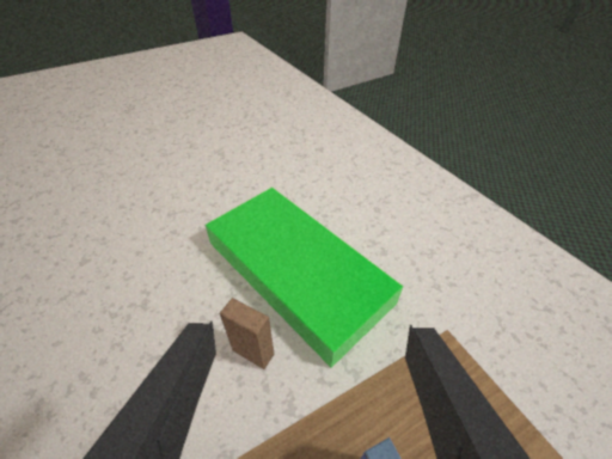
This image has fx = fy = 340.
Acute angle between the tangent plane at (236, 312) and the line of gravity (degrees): 89
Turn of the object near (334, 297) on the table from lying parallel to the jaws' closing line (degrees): 46
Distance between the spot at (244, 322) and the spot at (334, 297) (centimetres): 7.7
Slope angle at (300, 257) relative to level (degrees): 0
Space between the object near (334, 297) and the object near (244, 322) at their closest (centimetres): 2.4
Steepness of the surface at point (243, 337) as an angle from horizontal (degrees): 90
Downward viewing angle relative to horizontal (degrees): 47
